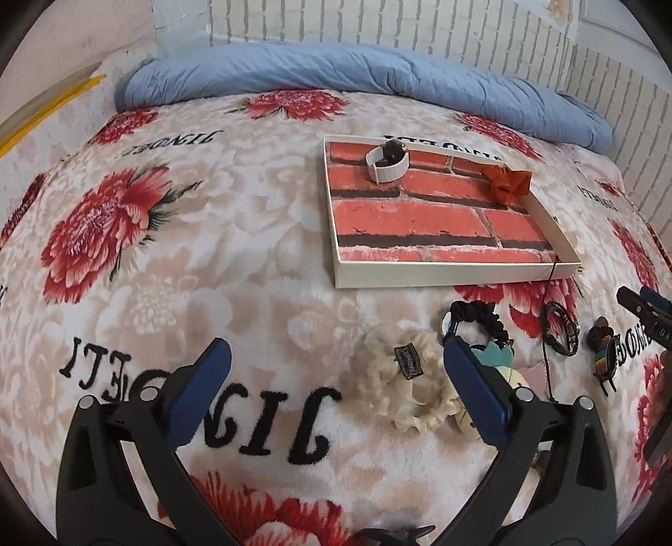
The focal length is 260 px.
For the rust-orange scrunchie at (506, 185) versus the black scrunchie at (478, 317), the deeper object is the rust-orange scrunchie.
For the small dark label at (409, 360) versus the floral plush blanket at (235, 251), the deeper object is the floral plush blanket.
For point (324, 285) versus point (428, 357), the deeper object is point (324, 285).
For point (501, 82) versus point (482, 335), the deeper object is point (501, 82).
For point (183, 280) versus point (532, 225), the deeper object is point (532, 225).
